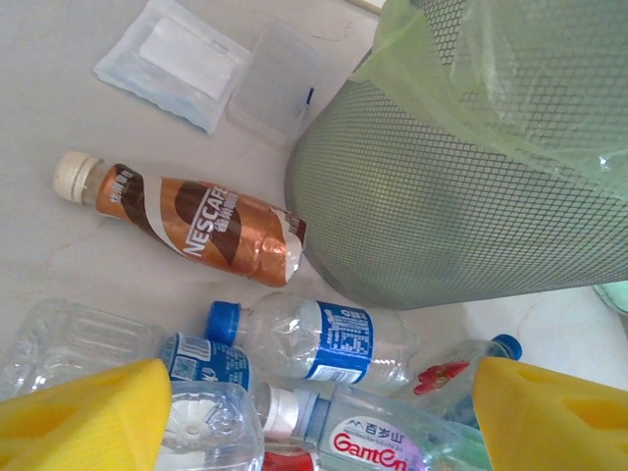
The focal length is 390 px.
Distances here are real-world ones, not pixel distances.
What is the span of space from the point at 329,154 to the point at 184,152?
0.386 ft

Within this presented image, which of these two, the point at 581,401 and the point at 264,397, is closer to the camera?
the point at 581,401

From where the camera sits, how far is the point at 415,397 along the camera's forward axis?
328 millimetres

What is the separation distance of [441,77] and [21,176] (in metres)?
0.261

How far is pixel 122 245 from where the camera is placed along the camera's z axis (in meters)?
0.265

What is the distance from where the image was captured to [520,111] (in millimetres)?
152

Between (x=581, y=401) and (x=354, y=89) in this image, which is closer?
(x=581, y=401)

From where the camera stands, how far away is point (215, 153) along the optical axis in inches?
12.80

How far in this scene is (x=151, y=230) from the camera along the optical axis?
249 mm

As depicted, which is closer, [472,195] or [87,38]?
[472,195]

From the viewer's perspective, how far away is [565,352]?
49.3cm

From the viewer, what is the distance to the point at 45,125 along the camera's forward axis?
265 millimetres

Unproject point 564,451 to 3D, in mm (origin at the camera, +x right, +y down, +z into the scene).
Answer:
(40, 35, 61)

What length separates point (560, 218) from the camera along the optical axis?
17.5 cm

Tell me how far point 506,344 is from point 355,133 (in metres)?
0.276

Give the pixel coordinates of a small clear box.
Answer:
(276,82)

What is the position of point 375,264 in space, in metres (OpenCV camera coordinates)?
(0.044, 0.022, 0.282)

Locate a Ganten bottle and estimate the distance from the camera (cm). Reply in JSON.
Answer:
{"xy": [392, 436], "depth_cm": 24.5}

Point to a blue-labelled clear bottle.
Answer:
[314,339]

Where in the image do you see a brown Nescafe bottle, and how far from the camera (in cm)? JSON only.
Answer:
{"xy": [187, 221], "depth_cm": 24.8}

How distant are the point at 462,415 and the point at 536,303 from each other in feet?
0.825

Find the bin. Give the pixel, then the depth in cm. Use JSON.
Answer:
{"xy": [471, 177], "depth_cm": 19.0}
